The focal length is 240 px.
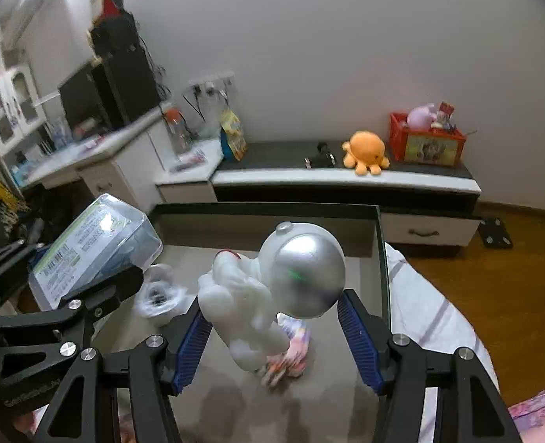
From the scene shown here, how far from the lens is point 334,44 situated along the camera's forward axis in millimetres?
808

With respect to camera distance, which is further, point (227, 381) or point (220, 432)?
point (227, 381)

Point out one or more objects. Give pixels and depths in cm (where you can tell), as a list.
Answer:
- striped bed cover (429, 309): 18.8 cm
- small colourful packet (292, 352)
- white desk (96, 156): 77.7 cm
- red crate (426, 141): 81.6 cm
- low TV bench (343, 176): 87.7 cm
- orange plush octopus (367, 152): 84.4 cm

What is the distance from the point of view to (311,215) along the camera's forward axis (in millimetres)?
254

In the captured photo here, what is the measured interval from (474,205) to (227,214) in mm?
1056

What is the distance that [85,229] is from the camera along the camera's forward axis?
123 mm

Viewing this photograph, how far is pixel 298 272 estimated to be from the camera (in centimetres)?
9.1

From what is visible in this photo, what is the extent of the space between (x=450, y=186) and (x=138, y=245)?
1.018 meters

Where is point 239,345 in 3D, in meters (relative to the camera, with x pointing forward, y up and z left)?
(0.089, -0.050, 0.014)

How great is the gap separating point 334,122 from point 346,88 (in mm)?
182

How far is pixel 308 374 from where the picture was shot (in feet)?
0.558

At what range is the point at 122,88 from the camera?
80.8cm

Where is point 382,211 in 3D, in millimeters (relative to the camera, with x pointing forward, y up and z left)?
(906, 44, -443)

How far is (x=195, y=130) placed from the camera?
4.010 feet

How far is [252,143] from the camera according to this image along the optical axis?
1.217 metres

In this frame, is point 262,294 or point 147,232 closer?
point 262,294

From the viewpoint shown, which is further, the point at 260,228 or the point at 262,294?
the point at 260,228

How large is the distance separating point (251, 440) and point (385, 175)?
929 millimetres
